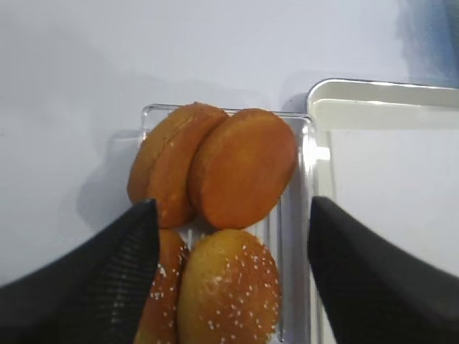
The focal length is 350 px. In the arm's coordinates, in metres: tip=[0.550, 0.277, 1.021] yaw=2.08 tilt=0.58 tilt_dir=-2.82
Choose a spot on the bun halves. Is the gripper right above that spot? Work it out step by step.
Bun halves: pixel (243, 167)
Going straight down, the gripper lands at: (204, 230)
Offset right in the picture ≈ 0.025 m
Offset up in the picture ≈ 0.045 m
Picture right, in the arm's axes = (cos(yaw), sin(yaw)) = (cos(2.08), sin(2.08)) = (-0.487, 0.873)
Picture up, in the arm's axes = (-sin(yaw), cos(yaw)) = (-0.873, -0.487)
Move = offset right * picture right + offset up * picture up = 0.025 * (-0.487, 0.873) + 0.045 * (-0.873, -0.487) = (-0.051, 0.000) m
New position = tip + move = (0.550, 0.277) + (-0.051, 0.000) = (0.499, 0.277) m
Distance to move = sqrt((-0.051)^2 + 0.000^2) = 0.051 m
Lined up (within 0.02 m)? 0.051 >= 0.02, so no
